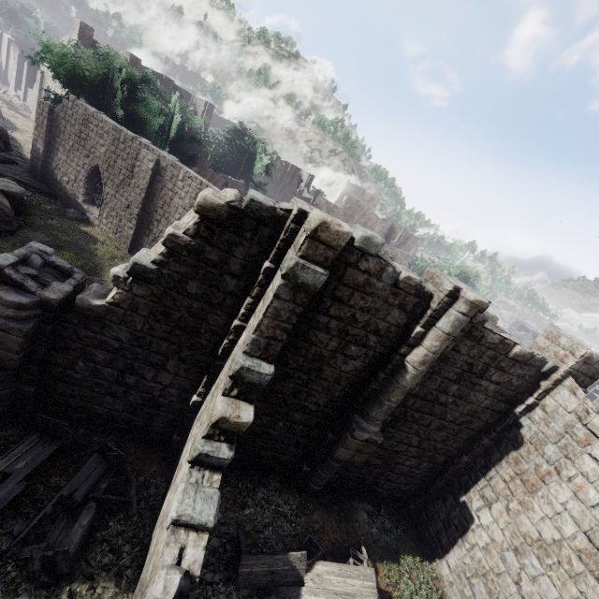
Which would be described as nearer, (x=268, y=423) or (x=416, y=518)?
(x=268, y=423)

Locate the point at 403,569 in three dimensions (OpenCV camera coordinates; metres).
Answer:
(3.33, 8.61, 9.55)

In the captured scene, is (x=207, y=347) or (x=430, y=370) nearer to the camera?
(x=207, y=347)

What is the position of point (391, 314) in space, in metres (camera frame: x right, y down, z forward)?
(2.43, 0.41, 7.89)

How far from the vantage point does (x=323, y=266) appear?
5.98 metres

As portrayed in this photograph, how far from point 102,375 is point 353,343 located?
22.1 feet

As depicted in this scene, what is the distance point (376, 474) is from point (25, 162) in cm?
3234

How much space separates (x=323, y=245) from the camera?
5812mm

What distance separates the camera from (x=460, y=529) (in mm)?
9875

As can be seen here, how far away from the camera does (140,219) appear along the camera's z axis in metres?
18.6

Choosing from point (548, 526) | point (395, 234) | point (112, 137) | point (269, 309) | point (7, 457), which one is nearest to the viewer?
point (269, 309)

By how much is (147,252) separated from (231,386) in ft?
12.1

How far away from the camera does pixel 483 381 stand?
920cm

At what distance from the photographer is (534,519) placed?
27.1ft

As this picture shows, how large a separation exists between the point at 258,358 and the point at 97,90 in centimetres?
3154

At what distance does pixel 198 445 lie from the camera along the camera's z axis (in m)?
6.33

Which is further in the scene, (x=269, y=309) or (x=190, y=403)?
(x=190, y=403)

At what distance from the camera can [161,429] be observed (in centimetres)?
895

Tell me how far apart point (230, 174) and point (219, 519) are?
4373 centimetres

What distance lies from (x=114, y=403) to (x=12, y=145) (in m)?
32.3

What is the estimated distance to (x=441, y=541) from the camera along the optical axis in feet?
33.7

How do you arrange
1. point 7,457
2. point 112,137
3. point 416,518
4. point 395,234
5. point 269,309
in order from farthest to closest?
point 395,234 → point 112,137 → point 416,518 → point 7,457 → point 269,309

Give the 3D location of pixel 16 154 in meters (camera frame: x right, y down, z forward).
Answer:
(-23.28, -11.89, 24.62)
